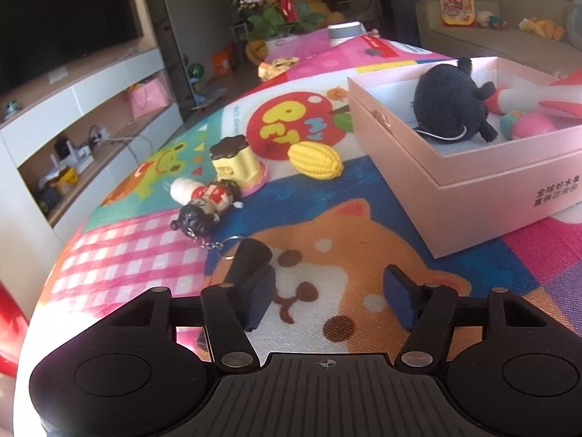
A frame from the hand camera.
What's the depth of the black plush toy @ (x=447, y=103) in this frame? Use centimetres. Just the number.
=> 24.7
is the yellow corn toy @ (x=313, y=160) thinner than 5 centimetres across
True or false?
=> True
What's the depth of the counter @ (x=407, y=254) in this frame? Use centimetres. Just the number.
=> 18.2
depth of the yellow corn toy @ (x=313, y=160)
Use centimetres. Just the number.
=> 25.5
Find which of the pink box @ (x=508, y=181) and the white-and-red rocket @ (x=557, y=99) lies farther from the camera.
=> white-and-red rocket
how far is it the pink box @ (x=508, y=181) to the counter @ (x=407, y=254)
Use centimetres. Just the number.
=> 7.6
